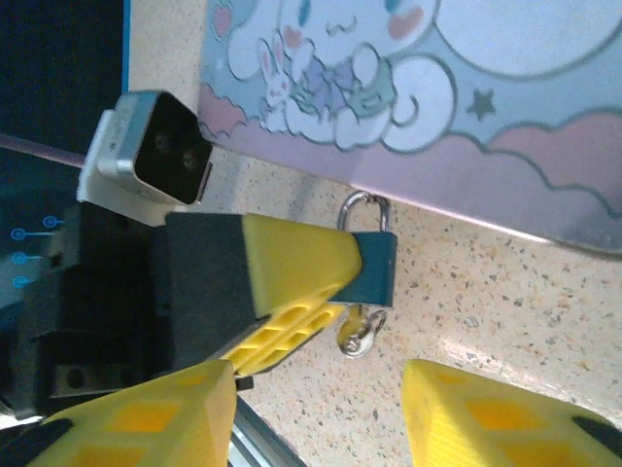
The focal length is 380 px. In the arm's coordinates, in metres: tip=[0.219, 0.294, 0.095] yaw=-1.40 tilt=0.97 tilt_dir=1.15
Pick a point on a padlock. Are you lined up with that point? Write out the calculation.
Padlock: at (372, 286)
Where the gripper would land if lowered straight down: (488, 327)
Offset right in the image ≈ -0.011 m
Offset up in the image ≈ 0.019 m
Image right, in the arm's axes = (cos(yaw), sin(yaw)) = (cos(-1.40), sin(-1.40)) = (0.170, -0.985)
Image up, in the arm's axes = (-sin(yaw), cos(yaw)) = (0.985, 0.170)
Move = offset right × image right + offset up × image up = -0.011 × (0.170, -0.985) + 0.019 × (0.985, 0.170) = (0.017, 0.014) m
Goal = tip + move = (0.219, 0.294) + (0.017, 0.014) = (0.236, 0.308) m
Distance to move = √(0.017² + 0.014²) = 0.022 m
Lined up (within 0.02 m)? 0.022 ≥ 0.02, so no
